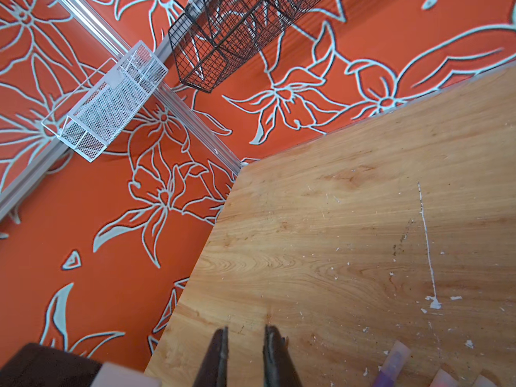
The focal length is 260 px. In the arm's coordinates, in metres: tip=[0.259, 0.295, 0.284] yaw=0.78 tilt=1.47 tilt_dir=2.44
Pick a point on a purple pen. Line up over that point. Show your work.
Purple pen: pixel (395, 360)
Going straight down, the gripper lands at: (243, 341)
Gap right in the image ≈ -0.022 m (as if seen from straight overhead; perspective puts the point's pixel right of the landing spot)
Gap up in the image ≈ 0.082 m (as if seen from straight overhead; perspective puts the point's pixel below the landing spot)
Image right, in the arm's axes = (cos(yaw), sin(yaw)) = (cos(0.78), sin(0.78)) = (0.711, 0.703)
Image up, in the arm's axes = (-sin(yaw), cos(yaw)) = (-0.703, 0.711)
Move = gap right × image right + gap up × image up = -0.022 × (0.711, 0.703) + 0.082 × (-0.703, 0.711) = (-0.073, 0.043) m
New position = tip + move = (0.259, 0.295) + (-0.073, 0.043) = (0.186, 0.338) m
Distance to move = √((-0.073)² + 0.043²) = 0.085 m
Already lined up (within 0.02 m)? 0.085 ≥ 0.02, so no
